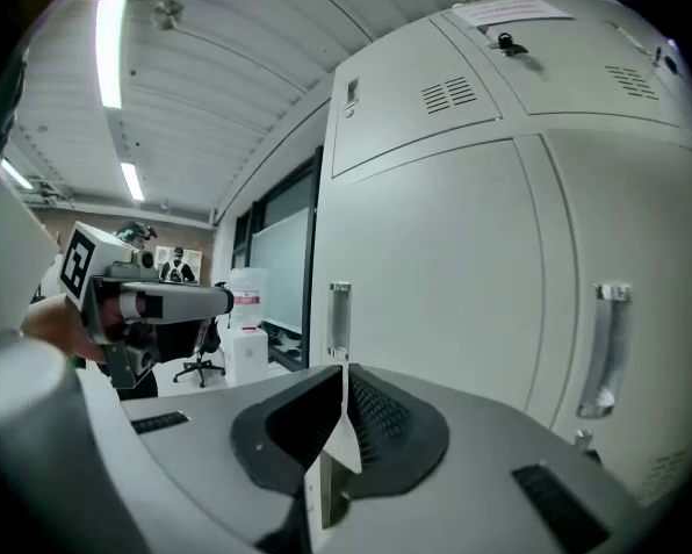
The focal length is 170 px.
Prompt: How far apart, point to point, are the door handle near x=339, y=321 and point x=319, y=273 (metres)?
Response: Roughly 0.082 m.

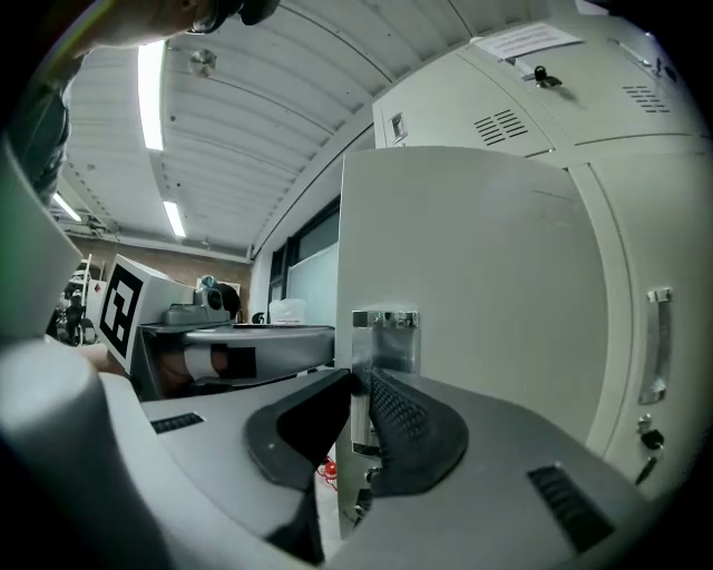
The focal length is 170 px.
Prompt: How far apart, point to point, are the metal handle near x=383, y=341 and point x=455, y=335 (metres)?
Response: Roughly 0.049 m.

